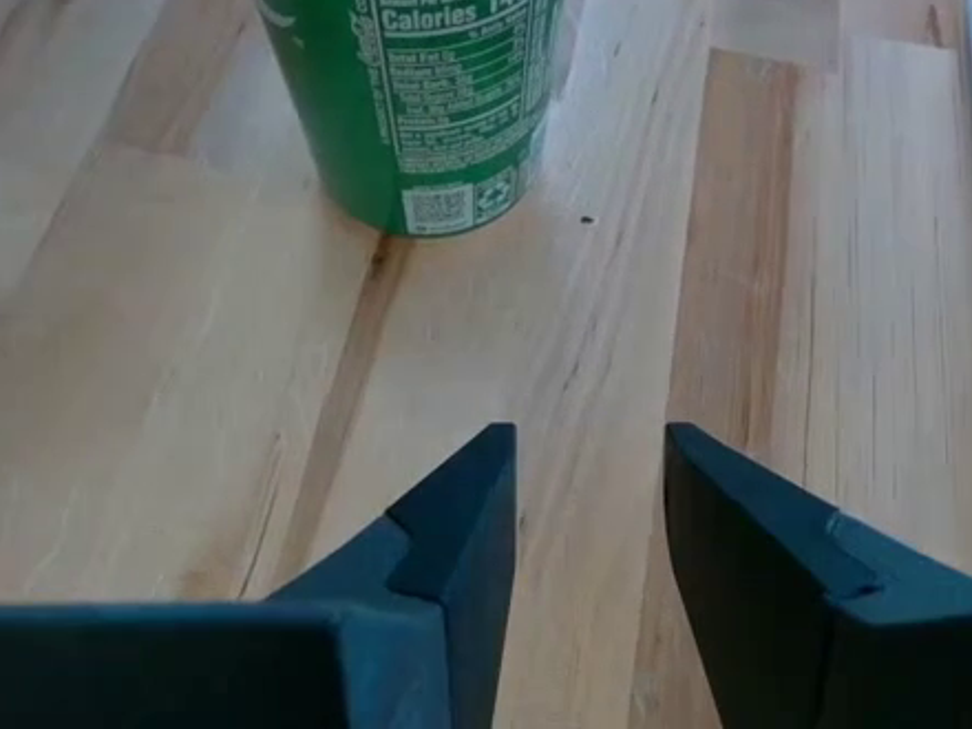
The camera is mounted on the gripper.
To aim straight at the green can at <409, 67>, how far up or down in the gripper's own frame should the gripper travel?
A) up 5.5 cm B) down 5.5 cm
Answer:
A) up 5.5 cm
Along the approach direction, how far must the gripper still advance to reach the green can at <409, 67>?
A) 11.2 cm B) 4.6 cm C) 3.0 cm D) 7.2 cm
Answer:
B) 4.6 cm
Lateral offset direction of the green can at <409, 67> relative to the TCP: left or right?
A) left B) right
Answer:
A) left
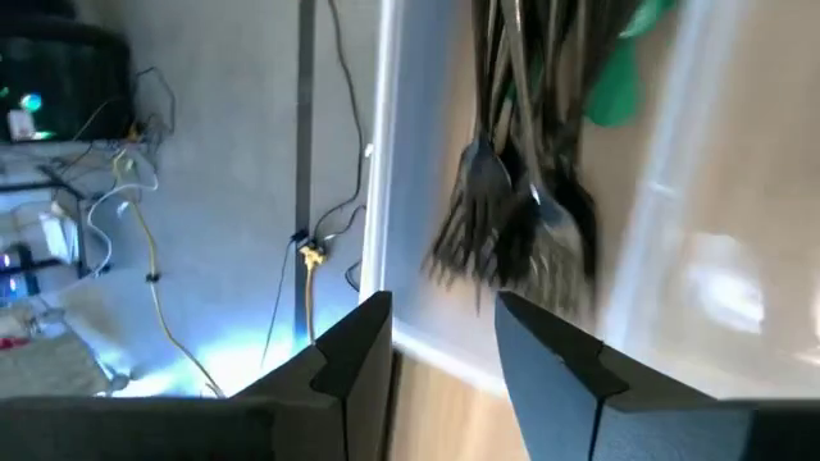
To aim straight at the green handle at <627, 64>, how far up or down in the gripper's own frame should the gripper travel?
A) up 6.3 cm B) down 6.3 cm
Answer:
A) up 6.3 cm
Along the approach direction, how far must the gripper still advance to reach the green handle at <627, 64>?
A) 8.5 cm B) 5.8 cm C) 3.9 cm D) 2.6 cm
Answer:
A) 8.5 cm
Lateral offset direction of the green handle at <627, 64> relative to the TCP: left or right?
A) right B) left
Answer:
A) right
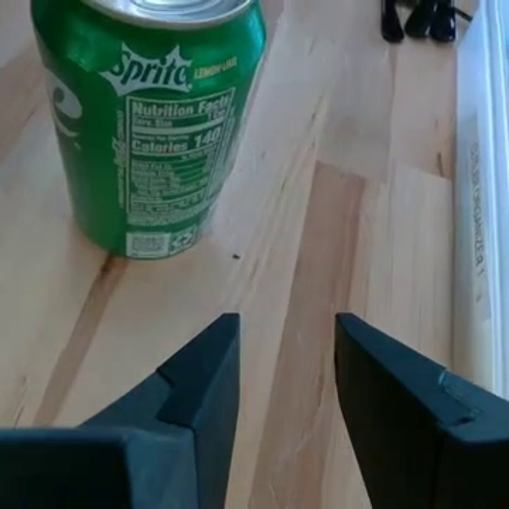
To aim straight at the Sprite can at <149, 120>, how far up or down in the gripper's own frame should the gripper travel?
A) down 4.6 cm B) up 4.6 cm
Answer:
B) up 4.6 cm
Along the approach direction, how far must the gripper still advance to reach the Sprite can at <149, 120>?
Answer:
3.3 cm.
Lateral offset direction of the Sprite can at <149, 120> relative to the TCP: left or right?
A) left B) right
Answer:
A) left
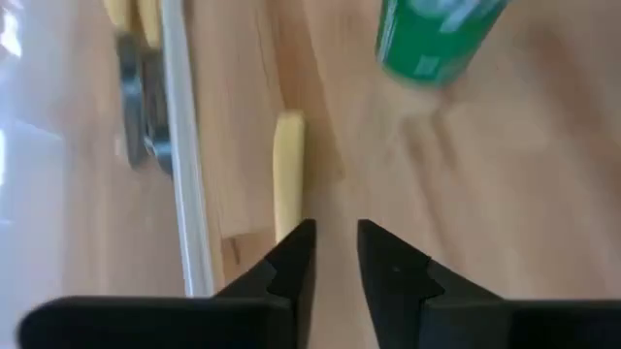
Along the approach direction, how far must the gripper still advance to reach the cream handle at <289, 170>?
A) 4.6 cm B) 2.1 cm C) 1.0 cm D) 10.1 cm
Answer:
D) 10.1 cm
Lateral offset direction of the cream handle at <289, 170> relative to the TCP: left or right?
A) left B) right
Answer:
A) left
